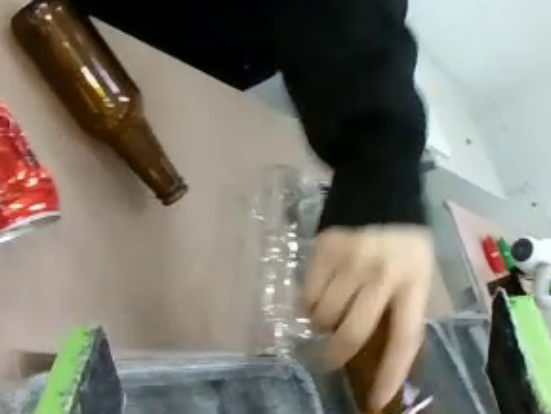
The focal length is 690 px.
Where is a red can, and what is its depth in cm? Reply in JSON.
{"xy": [10, 189], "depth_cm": 38.9}
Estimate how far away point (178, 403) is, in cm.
47.2
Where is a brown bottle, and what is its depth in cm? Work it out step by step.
Position in the image: (81, 67)
Edge pixels: (32, 1), (176, 200)
Size in pixels = sqrt((176 - 32)^2 + (200 - 1)^2) = 246 px
Actual size: about 19.4 cm
Depth = focal length * actual size / size in pixels = 690 * 19.4 / 246 = 54.4 cm
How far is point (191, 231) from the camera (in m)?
0.604
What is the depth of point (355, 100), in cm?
49.5
